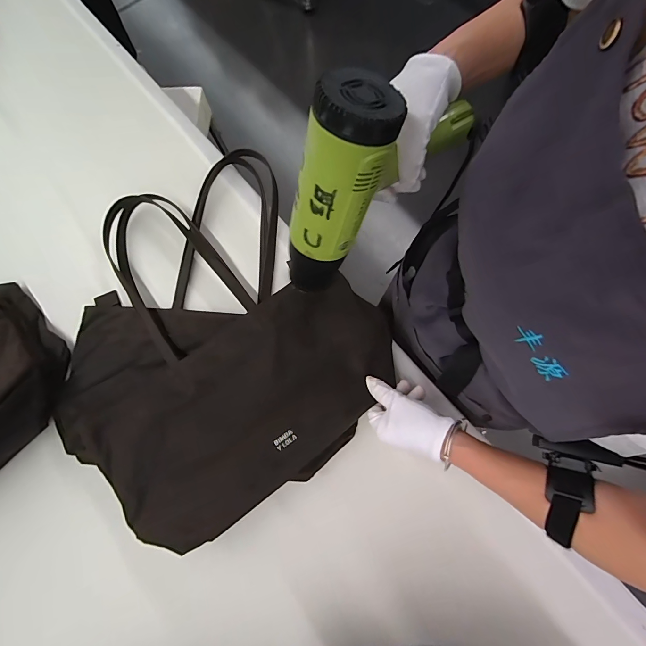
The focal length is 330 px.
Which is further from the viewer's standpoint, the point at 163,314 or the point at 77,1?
the point at 77,1

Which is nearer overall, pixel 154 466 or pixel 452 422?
pixel 452 422

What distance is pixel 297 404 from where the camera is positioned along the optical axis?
1.434 feet

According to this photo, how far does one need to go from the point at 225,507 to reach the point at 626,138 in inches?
18.42

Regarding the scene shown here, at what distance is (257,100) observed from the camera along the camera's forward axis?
63.98 inches

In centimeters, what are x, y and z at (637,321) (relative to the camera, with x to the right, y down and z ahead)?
(15.4, -0.1, 16.4)

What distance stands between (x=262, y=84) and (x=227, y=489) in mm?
1902

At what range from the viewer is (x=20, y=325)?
1.583 ft

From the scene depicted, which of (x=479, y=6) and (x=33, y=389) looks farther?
(x=479, y=6)

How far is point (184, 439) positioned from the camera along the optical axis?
0.433 m

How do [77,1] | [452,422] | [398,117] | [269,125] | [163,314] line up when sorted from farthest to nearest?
[269,125]
[77,1]
[163,314]
[452,422]
[398,117]

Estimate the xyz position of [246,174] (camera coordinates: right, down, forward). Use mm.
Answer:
(-133, -257, 578)

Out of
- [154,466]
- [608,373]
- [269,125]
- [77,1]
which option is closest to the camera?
[608,373]

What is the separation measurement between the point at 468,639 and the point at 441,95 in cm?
57.4

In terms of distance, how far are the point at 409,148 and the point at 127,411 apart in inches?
17.96

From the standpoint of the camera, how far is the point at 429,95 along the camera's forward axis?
284 millimetres

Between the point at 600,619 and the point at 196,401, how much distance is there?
548 millimetres

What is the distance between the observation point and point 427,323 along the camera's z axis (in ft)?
1.368

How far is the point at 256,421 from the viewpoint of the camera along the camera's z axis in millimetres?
434

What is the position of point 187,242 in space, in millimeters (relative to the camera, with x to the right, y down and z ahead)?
(-211, -126, 521)

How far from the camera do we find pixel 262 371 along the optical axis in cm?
45.7

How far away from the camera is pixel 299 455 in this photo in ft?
1.352
